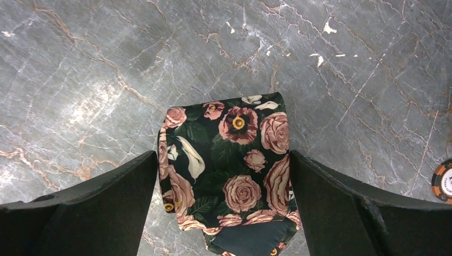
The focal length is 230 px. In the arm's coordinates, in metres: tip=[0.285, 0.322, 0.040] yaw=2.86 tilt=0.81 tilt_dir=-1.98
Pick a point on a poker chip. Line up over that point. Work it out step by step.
Poker chip: pixel (441, 178)
Spot straight below the gripper: (222, 154)
Offset right in the image ≈ 0.197 m
Offset up in the image ≈ -0.031 m
Image right, in the arm's axes = (cos(yaw), sin(yaw)) = (cos(2.86), sin(2.86)) = (-0.961, 0.278)
Image up, in the arm's axes = (-sin(yaw), cos(yaw)) = (-0.278, -0.961)
Move = offset right × image right + offset up × image up = 0.197 × (-0.961, 0.278) + (-0.031) × (-0.278, -0.961) = (-0.181, 0.085) m
Goal = tip + move = (0.285, 0.322) + (-0.181, 0.085) = (0.104, 0.407) m
Length of the move = √((-0.181)² + 0.085²) = 0.200 m
Lined up to begin with (within 0.02 m)? 0.200 ≥ 0.02, so no
